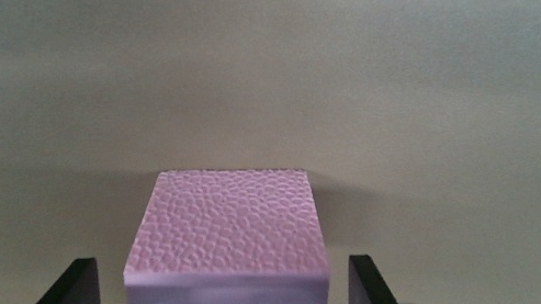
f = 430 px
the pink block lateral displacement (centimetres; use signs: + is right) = 0.3
